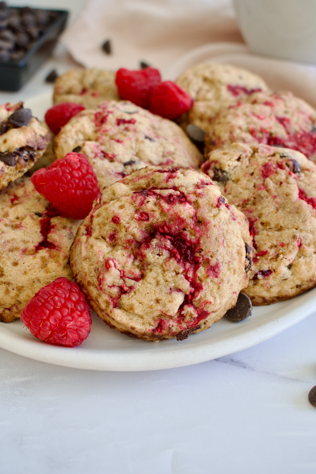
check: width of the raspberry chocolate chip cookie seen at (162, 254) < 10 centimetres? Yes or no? Yes
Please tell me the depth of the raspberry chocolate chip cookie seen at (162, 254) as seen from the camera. 213 millimetres
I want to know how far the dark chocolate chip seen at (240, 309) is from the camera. 226 millimetres
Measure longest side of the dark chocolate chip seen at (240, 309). 11 millimetres
